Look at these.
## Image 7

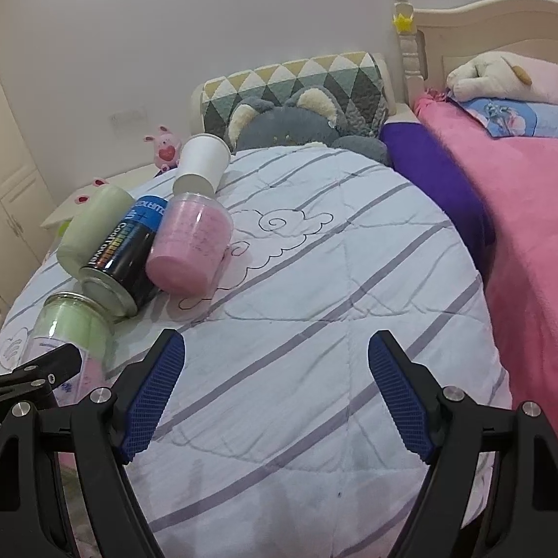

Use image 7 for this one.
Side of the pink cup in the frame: left.
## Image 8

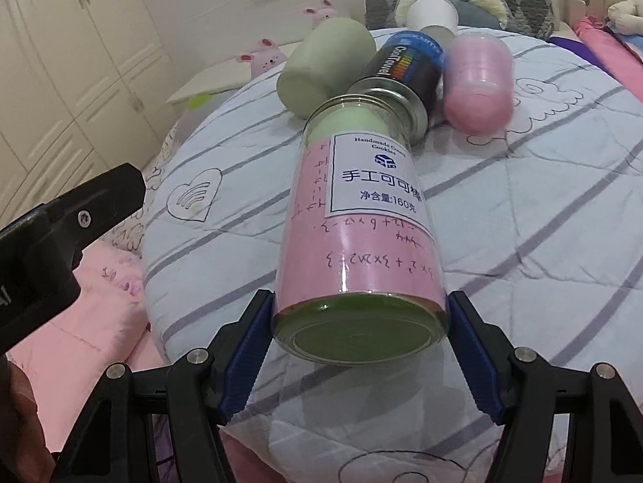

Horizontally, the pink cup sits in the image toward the right.
